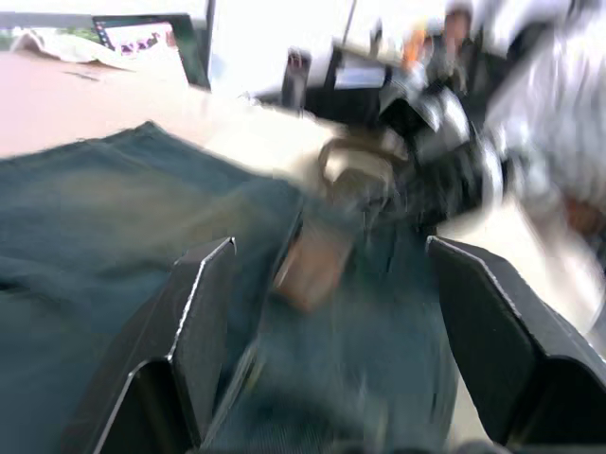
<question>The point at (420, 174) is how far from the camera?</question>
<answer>26.6 centimeters</answer>
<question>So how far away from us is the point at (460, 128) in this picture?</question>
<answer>25.7 centimeters</answer>
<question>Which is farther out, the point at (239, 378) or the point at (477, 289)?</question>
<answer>The point at (239, 378)</answer>
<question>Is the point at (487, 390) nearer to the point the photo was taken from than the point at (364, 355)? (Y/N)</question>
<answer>Y</answer>
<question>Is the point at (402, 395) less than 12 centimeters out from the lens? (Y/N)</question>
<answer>N</answer>
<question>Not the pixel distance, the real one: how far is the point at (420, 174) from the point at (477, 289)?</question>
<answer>20.4 centimeters</answer>
